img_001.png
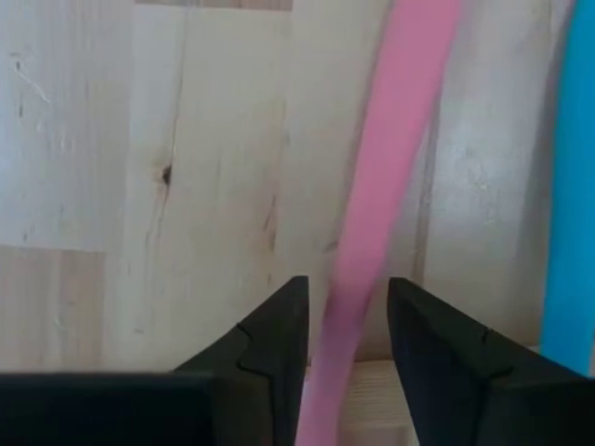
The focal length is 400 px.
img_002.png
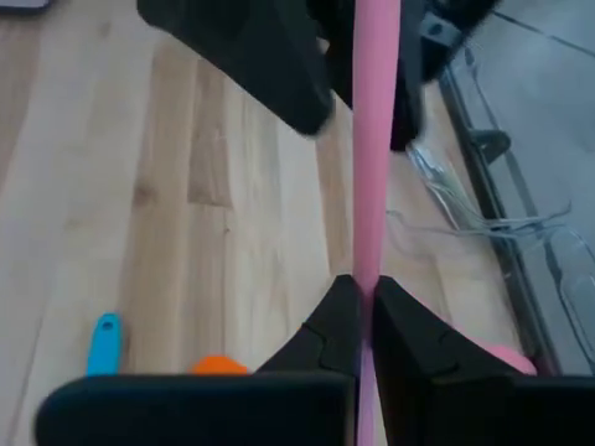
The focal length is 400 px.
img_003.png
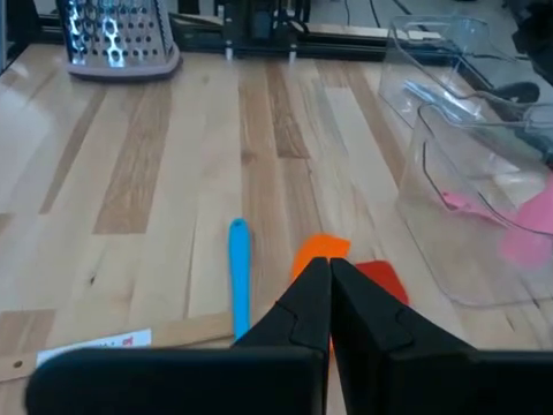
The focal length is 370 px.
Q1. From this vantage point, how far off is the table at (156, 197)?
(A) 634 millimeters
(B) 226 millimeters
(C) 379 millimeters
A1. (C) 379 millimeters

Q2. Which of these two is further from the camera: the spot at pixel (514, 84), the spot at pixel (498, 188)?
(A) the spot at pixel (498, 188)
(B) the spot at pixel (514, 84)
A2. (B) the spot at pixel (514, 84)

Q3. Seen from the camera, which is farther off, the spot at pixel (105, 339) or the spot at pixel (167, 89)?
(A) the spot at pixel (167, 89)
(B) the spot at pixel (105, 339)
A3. (A) the spot at pixel (167, 89)

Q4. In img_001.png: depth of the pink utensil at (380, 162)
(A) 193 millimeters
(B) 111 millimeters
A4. (B) 111 millimeters

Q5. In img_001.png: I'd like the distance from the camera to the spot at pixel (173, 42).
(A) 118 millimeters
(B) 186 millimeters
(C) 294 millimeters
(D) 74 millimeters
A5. (A) 118 millimeters

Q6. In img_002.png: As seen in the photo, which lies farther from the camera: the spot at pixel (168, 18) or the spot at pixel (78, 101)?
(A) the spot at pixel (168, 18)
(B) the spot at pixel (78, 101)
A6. (B) the spot at pixel (78, 101)

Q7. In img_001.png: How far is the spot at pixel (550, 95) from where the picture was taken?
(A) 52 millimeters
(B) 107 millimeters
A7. (B) 107 millimeters

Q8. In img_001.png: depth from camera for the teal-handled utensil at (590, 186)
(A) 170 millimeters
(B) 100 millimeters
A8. (B) 100 millimeters

